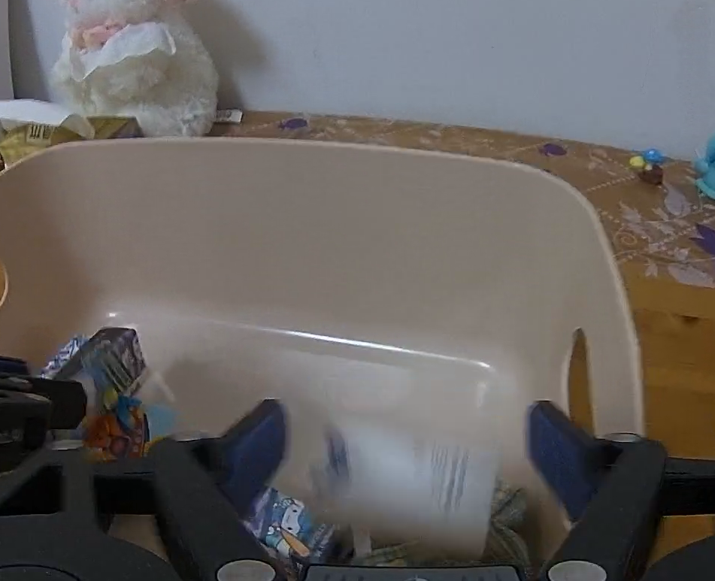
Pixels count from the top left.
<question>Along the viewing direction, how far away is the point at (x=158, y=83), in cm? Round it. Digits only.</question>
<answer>44</answer>
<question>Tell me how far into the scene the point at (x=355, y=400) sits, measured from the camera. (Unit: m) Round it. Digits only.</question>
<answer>0.28</answer>
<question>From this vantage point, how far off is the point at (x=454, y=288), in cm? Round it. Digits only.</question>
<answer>27</answer>
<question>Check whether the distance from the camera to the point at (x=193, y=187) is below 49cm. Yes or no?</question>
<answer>yes</answer>
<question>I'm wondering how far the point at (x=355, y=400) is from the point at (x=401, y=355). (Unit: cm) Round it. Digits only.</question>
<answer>4</answer>
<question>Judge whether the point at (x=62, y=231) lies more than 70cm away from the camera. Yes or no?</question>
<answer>no</answer>
